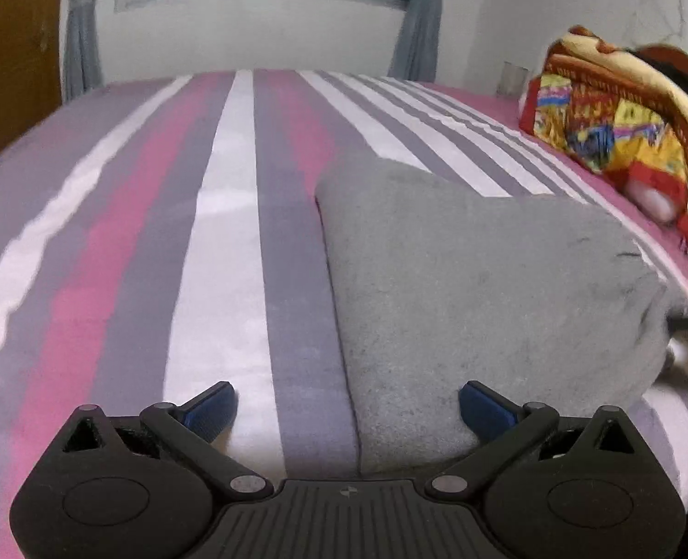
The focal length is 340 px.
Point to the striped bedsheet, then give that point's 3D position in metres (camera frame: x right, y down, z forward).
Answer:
(221, 261), at (-0.086, -0.013, 0.228)

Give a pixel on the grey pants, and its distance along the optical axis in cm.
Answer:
[478,297], 17.7 cm

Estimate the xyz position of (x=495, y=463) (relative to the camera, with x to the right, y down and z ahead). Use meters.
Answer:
(0.033, 0.040, 0.061)

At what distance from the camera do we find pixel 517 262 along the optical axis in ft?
0.661

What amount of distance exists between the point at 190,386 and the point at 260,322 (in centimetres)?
5.6

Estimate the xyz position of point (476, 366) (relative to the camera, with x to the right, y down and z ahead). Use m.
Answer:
(0.063, 0.041, 0.149)

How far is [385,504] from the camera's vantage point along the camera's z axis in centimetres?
5.2

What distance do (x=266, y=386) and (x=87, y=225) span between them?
0.781 ft

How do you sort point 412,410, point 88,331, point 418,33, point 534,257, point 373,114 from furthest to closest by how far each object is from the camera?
1. point 418,33
2. point 373,114
3. point 534,257
4. point 88,331
5. point 412,410

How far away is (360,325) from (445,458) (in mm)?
75

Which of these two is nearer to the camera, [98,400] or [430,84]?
[98,400]

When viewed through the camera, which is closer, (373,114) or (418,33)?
(373,114)

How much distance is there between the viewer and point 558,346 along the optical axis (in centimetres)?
16.3

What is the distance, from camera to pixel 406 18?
1.518 metres

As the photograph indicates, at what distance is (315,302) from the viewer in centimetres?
20.7

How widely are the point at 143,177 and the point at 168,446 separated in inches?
13.42

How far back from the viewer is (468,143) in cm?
52.9

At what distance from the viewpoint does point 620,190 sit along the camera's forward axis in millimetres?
600

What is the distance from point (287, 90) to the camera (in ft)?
2.236
